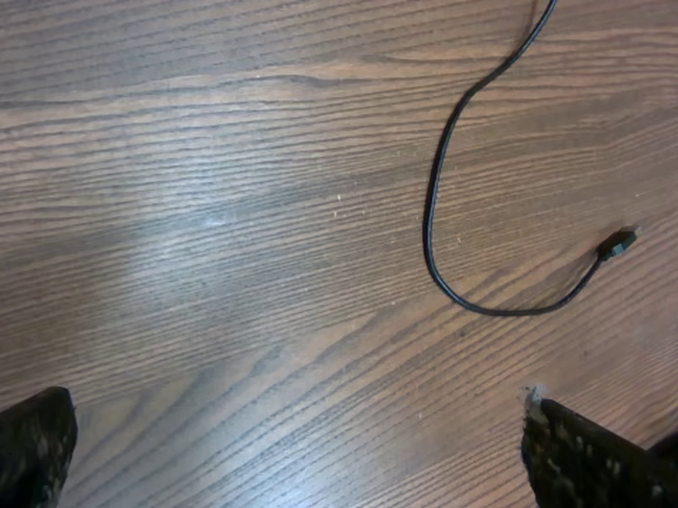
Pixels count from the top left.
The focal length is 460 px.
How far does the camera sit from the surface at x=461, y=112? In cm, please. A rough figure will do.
Close to 33 centimeters.

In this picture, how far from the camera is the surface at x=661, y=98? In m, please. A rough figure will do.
I'd estimate 0.43 meters.

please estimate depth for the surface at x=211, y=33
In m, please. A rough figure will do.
Around 0.26 meters.

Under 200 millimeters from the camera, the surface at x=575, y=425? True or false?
True

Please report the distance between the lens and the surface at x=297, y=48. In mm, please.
Roughly 280 millimeters.

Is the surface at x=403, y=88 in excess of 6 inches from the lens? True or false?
True

